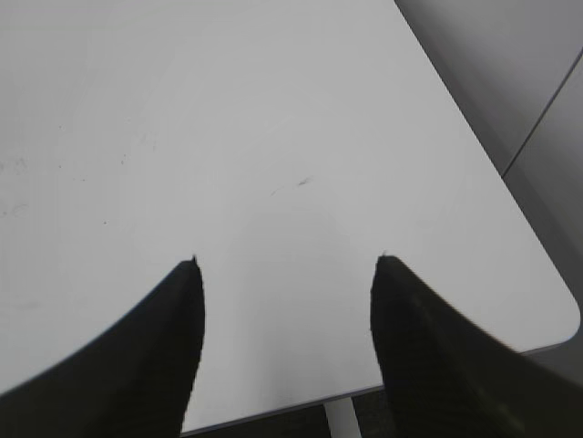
Behind the point at (84, 364), at a greater camera distance, sits the point at (33, 194), by 311 mm.
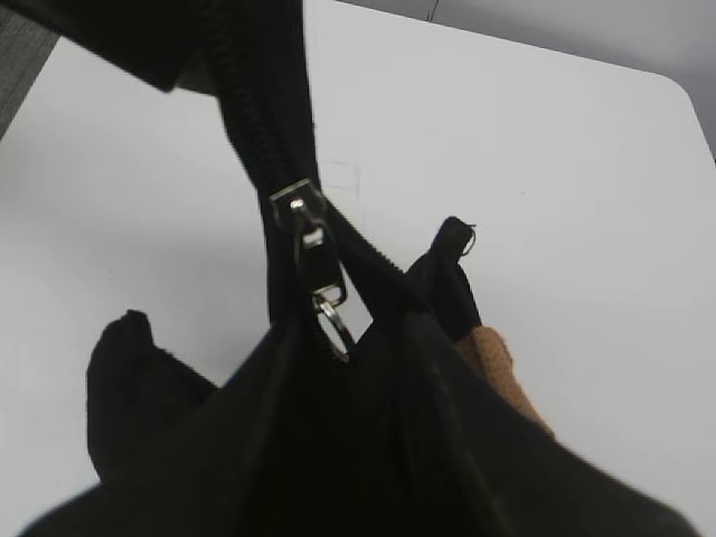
Behind the point at (56, 345), at a greater camera distance, sits the point at (459, 133), by 160 mm.
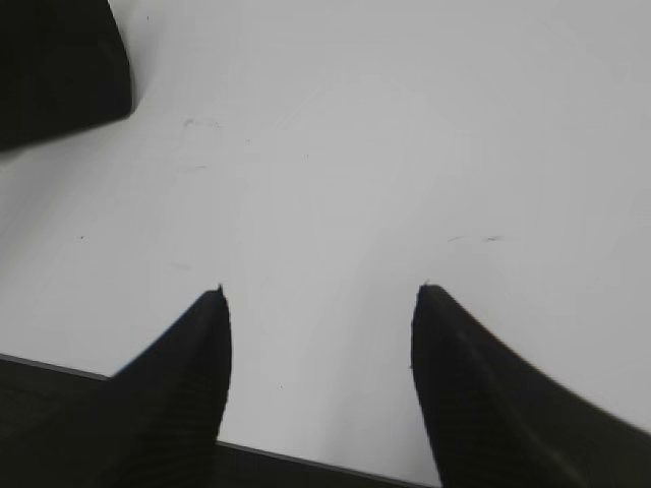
Behind the point at (517, 456), at a greater camera distance, sits the point at (461, 244), by 280 mm.
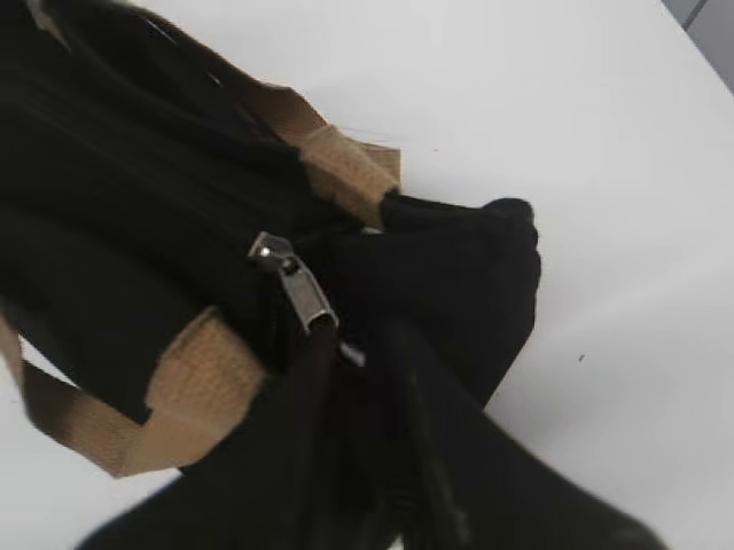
Behind the point at (254, 442), at a greater camera distance, sits the point at (645, 493), by 193 mm.
